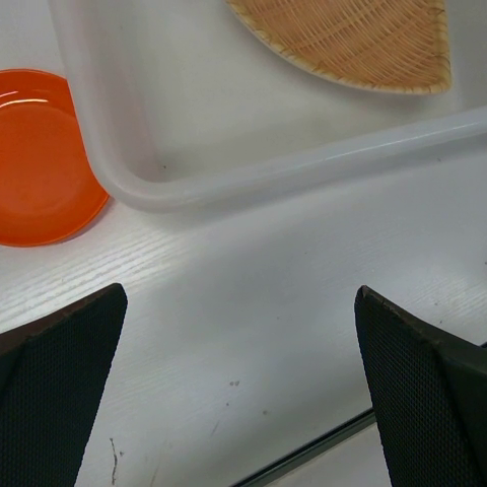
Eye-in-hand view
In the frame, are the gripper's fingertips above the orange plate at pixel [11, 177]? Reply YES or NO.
NO.
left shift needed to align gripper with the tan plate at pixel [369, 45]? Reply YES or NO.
NO
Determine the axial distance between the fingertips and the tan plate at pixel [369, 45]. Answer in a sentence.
Along the gripper's pointing direction, the tan plate at pixel [369, 45] lies ahead of the fingertips by 12.3 inches.
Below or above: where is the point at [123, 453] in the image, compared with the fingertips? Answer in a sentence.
In the image, the point at [123, 453] is below the fingertips.
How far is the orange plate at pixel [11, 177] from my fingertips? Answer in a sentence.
The orange plate at pixel [11, 177] lies roughly 11.2 inches from the fingertips.
